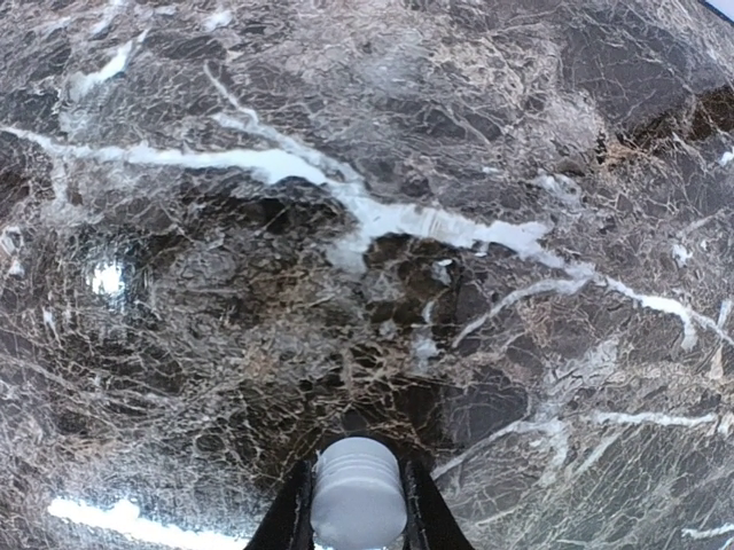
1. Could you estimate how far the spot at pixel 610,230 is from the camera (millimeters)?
About 109 millimeters.
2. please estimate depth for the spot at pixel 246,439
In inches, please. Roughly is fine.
About 4 inches.
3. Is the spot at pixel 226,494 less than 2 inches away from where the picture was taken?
Nope.
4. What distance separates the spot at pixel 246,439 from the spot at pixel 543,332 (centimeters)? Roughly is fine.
About 9 centimeters.
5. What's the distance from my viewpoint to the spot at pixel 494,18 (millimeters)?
About 106 millimeters.
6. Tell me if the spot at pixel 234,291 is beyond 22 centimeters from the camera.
Nope.
